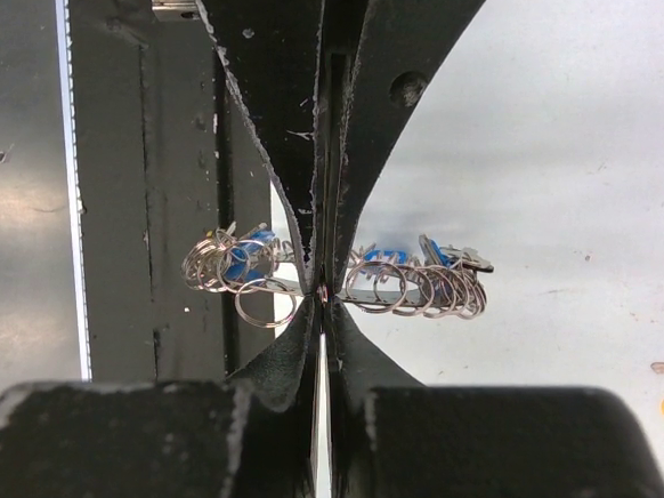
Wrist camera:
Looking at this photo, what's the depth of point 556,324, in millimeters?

approximately 354 millimeters

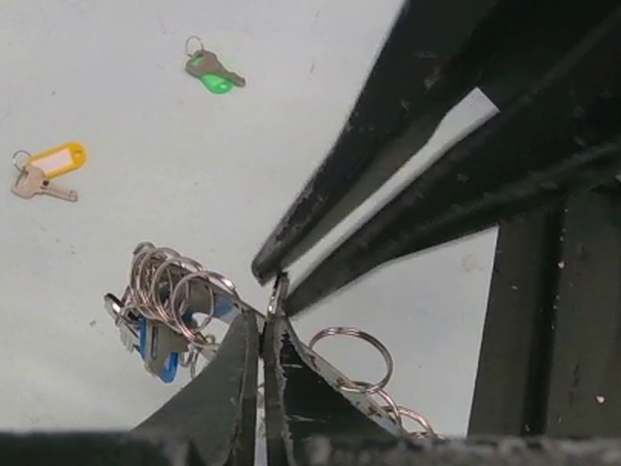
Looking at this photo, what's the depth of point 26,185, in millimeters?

approximately 442 millimeters

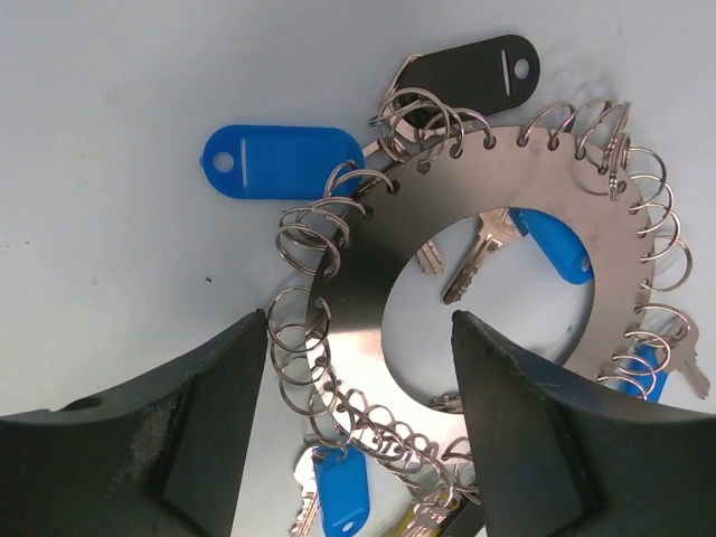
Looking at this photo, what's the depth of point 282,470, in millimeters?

approximately 171 millimeters

